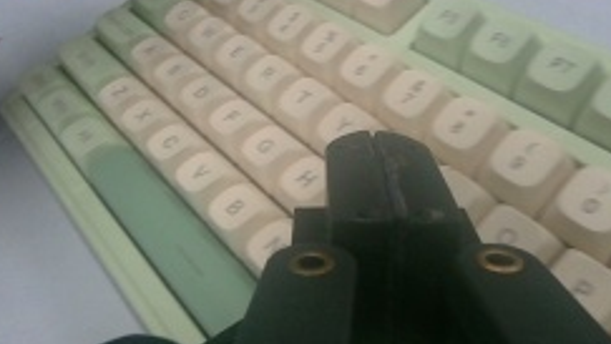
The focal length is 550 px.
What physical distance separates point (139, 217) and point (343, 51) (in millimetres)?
79

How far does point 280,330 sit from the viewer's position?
61mm

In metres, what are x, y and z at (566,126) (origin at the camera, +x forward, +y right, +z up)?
(0.138, 0.068, 0.012)

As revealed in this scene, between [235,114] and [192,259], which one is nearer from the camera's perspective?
[192,259]

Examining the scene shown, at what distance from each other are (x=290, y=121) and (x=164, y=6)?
0.08m

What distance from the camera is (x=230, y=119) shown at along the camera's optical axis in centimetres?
17.2

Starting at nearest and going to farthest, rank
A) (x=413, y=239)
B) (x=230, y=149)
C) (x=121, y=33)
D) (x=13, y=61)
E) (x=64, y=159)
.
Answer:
(x=413, y=239) → (x=230, y=149) → (x=64, y=159) → (x=121, y=33) → (x=13, y=61)

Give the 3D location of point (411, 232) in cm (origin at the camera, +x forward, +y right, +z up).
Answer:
(8.0, 1.6, -0.9)

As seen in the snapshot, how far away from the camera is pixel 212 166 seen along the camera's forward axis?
0.16m

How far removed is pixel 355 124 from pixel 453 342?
87 mm

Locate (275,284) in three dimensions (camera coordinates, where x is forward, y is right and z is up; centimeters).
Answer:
(6.9, -0.4, -1.4)

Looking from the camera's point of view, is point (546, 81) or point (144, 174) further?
point (144, 174)

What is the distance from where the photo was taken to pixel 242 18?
7.64 inches

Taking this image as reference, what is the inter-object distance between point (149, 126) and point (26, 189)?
0.246 ft

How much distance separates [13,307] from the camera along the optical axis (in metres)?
0.19

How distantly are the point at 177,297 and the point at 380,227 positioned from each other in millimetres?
86

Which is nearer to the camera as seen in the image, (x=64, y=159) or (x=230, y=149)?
(x=230, y=149)

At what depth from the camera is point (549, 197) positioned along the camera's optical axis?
0.12 metres

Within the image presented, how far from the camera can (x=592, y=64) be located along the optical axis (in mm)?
135

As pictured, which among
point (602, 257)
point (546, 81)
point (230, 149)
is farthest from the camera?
point (230, 149)

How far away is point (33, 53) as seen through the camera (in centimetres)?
27.6

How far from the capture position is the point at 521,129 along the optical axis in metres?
0.14

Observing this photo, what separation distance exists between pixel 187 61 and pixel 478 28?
0.10 m
